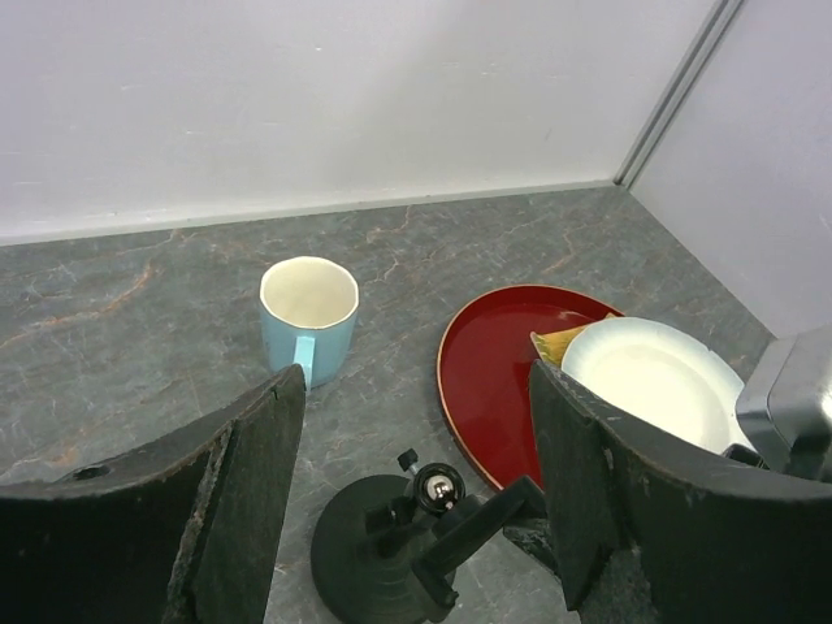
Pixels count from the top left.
The red plate near <486, 351>: still ahead of the fingertips after they advance 50 cm in the direction they face?
nope

Which way is the red plate near <486, 351> from the gripper, left or right?
To bring the tool in line with the red plate near <486, 351>, nudge it right.

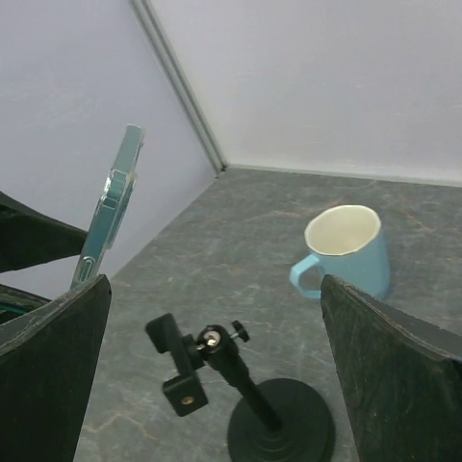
The light blue mug near <345, 240>: still ahead of the fingertips after they advance 33 cm in the direction they face?
nope

Which way is the taller black round-base pole stand near <281, 423> from the gripper, left or right?
To bring the tool in line with the taller black round-base pole stand near <281, 423>, nudge it right.

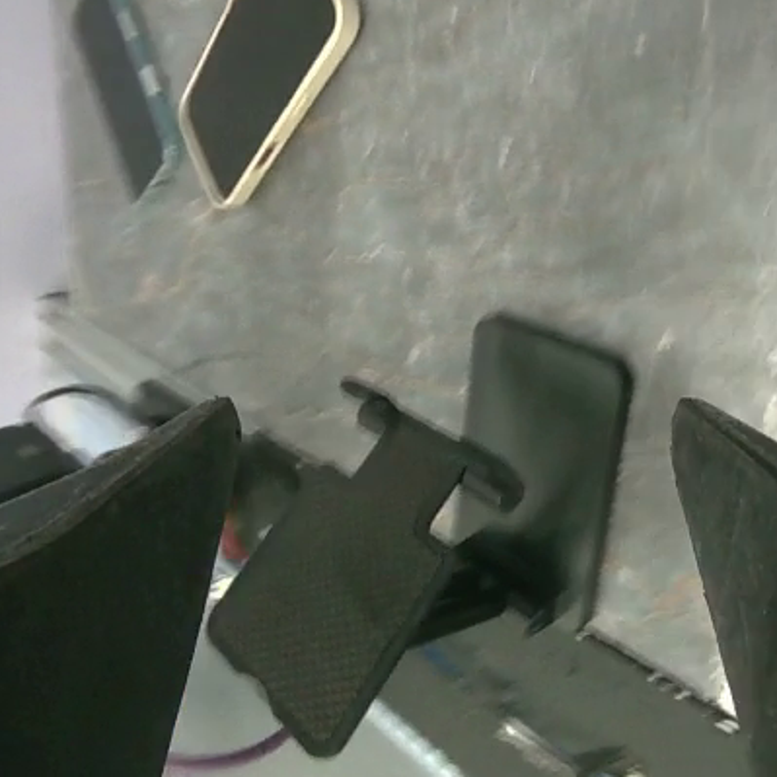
Which way is the phone stand near <353, 583> from the gripper, left or right?
To bring the tool in line with the phone stand near <353, 583>, nudge it left.

